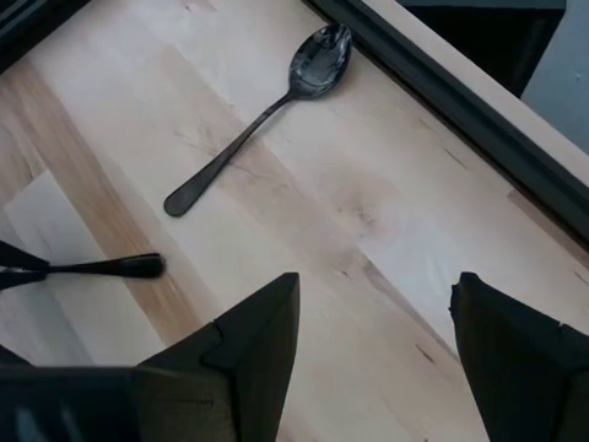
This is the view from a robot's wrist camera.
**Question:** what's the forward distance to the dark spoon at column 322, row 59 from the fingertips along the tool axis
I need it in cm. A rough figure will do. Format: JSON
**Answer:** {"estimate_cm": 18}

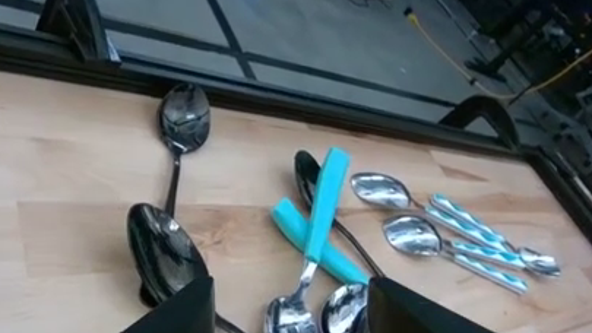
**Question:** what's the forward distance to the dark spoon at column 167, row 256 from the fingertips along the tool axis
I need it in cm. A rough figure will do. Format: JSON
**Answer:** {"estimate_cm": 12}

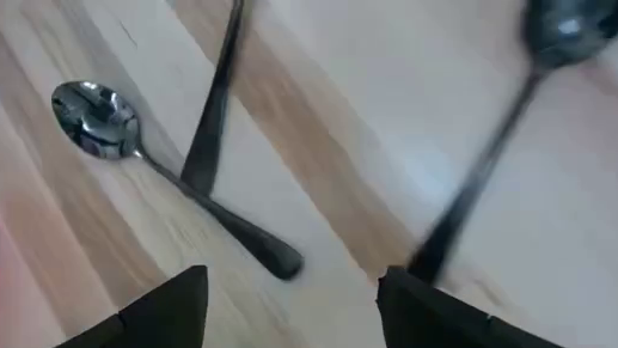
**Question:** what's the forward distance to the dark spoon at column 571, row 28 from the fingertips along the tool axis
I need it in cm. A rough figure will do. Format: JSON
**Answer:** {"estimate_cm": 8}

